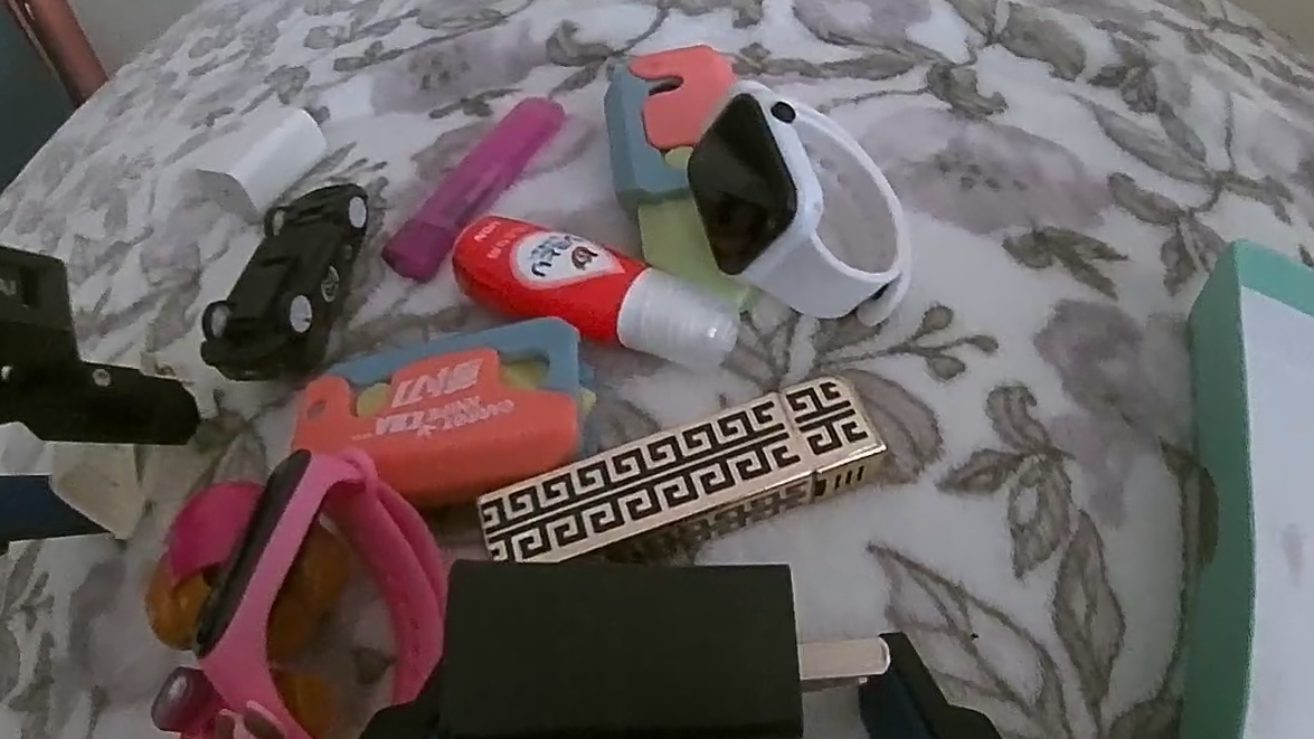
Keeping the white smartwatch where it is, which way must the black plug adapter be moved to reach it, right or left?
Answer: right
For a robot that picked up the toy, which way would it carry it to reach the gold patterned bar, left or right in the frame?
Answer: right
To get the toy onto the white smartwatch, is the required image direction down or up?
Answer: up
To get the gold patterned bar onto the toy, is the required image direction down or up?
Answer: up
